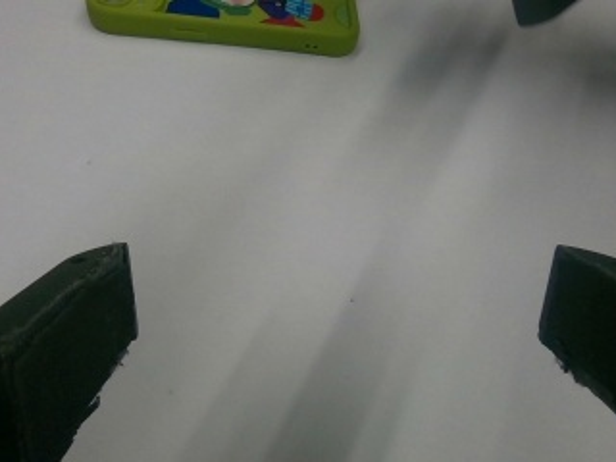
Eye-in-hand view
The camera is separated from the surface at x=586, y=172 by 22.5 cm.
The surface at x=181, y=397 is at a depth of 13.6 cm.
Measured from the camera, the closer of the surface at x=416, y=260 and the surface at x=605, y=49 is the surface at x=416, y=260.
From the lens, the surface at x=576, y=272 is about 7.8 cm away.
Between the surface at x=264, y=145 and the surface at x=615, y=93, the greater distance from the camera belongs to the surface at x=615, y=93.
